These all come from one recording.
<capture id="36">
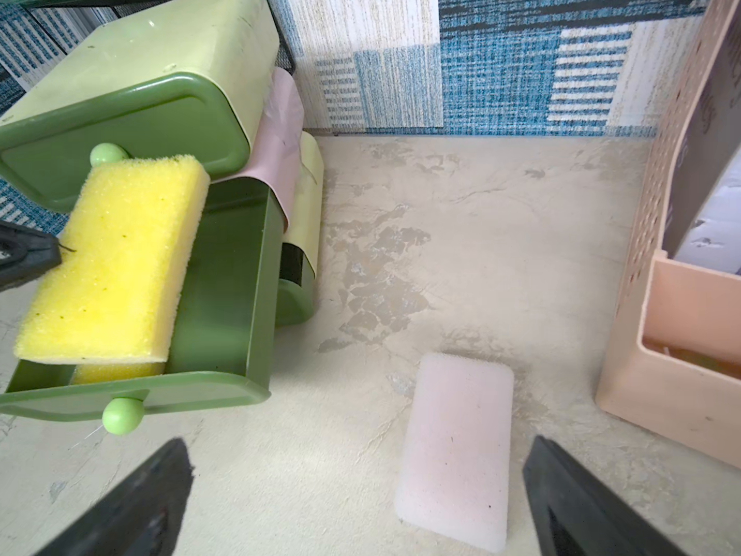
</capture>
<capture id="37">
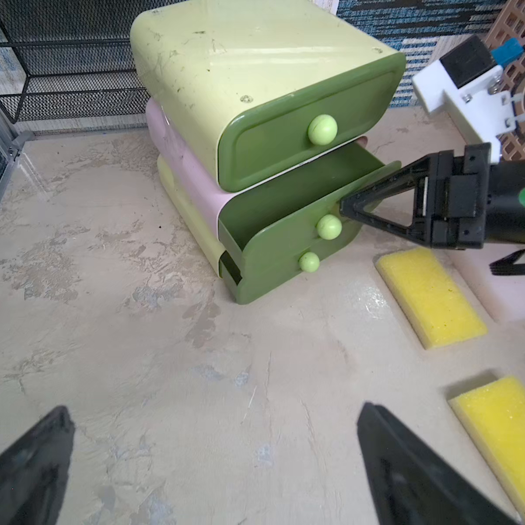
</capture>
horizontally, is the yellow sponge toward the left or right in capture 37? Right
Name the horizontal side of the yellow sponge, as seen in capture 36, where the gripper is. Right
